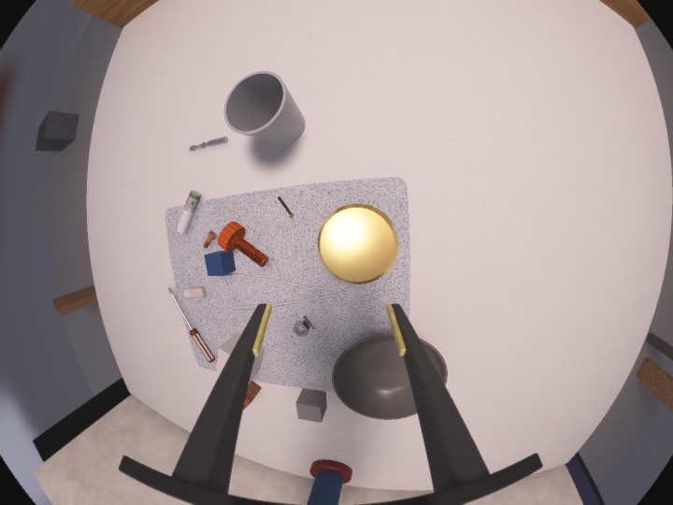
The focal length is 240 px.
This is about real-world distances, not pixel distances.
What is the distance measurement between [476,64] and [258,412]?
65.5 centimetres

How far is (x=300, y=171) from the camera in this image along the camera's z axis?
0.281m

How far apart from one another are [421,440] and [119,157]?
2.657ft

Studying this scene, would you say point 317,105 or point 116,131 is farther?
point 116,131

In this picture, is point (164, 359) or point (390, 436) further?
point (164, 359)

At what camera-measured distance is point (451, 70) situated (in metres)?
0.220

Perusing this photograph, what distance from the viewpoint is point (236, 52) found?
0.865ft

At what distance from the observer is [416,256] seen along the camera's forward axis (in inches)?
10.73

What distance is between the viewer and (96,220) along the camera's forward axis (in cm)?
39.5

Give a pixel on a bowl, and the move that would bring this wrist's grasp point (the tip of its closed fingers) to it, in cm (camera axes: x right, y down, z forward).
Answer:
(379, 378), offset (6.3, 14.7, 18.4)

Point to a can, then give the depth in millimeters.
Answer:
(357, 243), 247 millimeters

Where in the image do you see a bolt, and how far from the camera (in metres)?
[286,208], 0.287 metres

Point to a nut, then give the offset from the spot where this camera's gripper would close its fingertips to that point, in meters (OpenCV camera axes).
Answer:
[298,330], offset (-0.047, 0.077, 0.193)

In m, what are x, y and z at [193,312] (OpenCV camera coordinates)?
(-0.244, 0.103, 0.357)

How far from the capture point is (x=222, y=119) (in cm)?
28.7

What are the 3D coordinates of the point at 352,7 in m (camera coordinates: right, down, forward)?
(0.023, -0.348, 0.221)

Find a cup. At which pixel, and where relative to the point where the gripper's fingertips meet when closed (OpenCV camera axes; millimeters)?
(261, 107), offset (-83, -195, 116)

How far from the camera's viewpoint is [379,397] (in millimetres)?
300

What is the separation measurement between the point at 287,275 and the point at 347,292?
0.260 ft

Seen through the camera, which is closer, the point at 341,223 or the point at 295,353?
the point at 341,223

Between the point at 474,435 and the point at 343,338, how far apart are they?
0.321 m

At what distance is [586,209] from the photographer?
20.9cm
